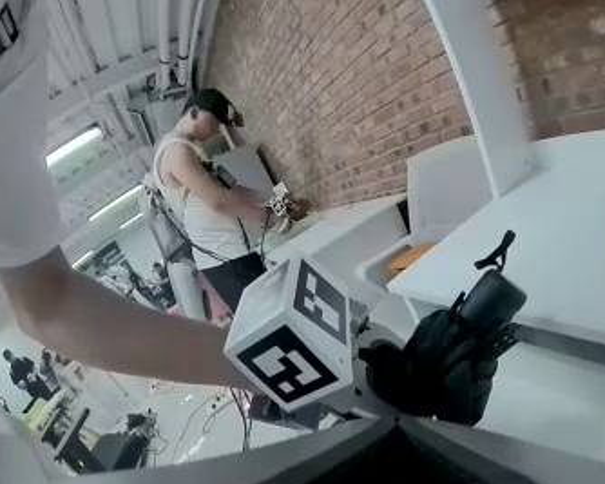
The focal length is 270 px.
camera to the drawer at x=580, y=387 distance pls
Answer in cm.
roughly 20.8 centimeters

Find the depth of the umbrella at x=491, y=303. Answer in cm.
roughly 16.4 centimeters

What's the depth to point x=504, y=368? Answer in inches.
roughly 13.2 inches

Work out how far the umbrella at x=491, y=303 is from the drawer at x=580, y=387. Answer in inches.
roughly 10.4 inches

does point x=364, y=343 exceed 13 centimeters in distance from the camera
yes

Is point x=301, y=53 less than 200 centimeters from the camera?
yes

